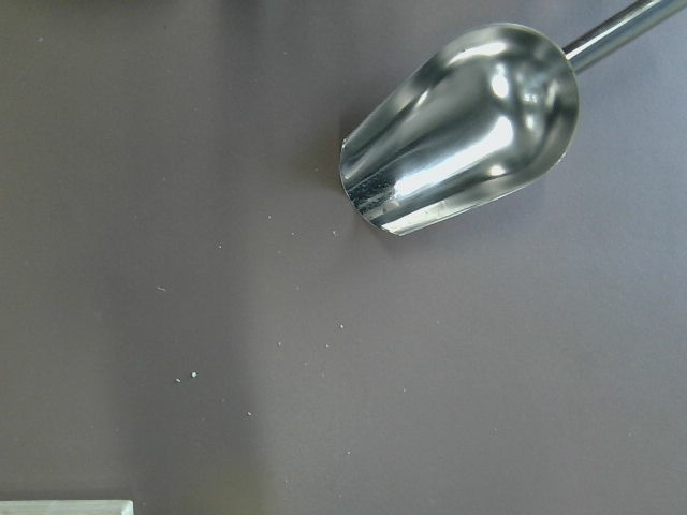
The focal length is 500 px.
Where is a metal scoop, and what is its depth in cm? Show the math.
Position in the image: (461, 130)
Edges: (462, 35), (563, 154)
Size in pixels = sqrt((563 - 462)^2 + (154 - 35)^2) = 156 px
Physical size: about 9.5 cm
Distance = focal length * physical size / size in pixels = 500 * 9.5 / 156 = 30.4 cm
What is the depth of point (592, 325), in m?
0.346
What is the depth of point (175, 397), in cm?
33.0
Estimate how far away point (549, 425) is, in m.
0.348
